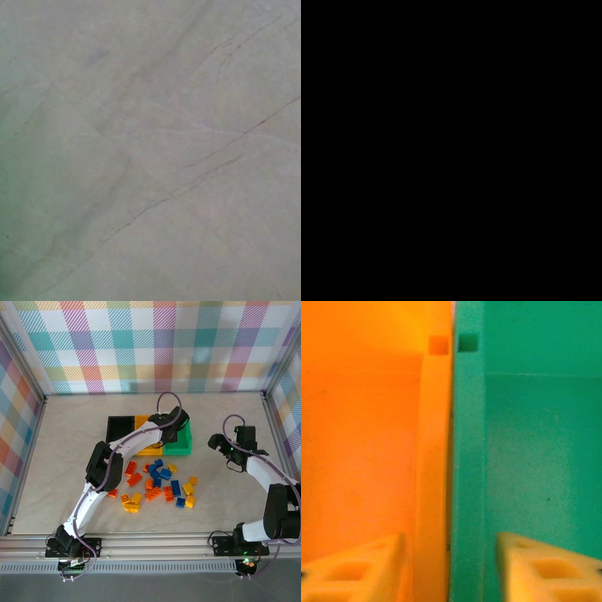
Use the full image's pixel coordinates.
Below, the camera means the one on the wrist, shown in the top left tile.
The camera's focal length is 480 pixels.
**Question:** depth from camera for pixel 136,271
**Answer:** Pixel 136,271 sits 0.19 meters from the camera.

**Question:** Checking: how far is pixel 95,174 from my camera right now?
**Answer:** Looking through the camera, pixel 95,174 is about 0.21 meters away.

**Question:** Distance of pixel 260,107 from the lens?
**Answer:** Relative to the camera, pixel 260,107 sits at a depth of 0.18 meters.

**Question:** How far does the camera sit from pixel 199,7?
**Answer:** The camera sees pixel 199,7 at a depth of 0.20 meters.

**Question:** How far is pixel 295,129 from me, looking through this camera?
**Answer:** The distance between the lens and pixel 295,129 is 0.17 meters.

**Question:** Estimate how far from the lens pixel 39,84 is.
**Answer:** From the viewpoint of this photo, pixel 39,84 is 0.23 meters away.

